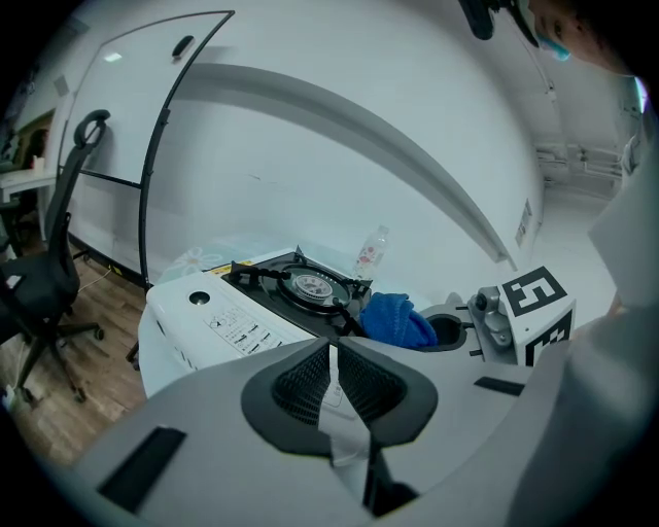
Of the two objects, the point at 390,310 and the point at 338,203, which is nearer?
the point at 390,310

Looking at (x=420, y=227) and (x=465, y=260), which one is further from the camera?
(x=465, y=260)

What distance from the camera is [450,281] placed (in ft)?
4.12

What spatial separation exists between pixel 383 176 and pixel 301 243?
61.6 centimetres

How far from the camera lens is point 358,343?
91 millimetres

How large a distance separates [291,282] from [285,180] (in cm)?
69.9

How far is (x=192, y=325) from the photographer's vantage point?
10.6cm

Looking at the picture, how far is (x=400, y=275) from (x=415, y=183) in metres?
0.65

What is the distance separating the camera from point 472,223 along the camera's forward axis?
1069mm

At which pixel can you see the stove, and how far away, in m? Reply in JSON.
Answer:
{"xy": [237, 308], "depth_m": 0.151}

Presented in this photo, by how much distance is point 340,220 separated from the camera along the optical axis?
0.88 meters

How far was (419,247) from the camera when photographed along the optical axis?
41.10 inches

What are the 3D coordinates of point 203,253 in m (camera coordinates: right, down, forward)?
(-0.337, -0.025, 0.347)

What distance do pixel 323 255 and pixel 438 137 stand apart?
3.020 feet

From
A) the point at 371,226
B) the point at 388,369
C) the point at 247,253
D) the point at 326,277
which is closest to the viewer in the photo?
the point at 388,369

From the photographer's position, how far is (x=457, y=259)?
118.3 cm

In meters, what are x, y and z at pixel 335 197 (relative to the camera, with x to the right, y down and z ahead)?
(0.030, -0.368, 0.822)

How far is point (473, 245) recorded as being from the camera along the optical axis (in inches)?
45.88
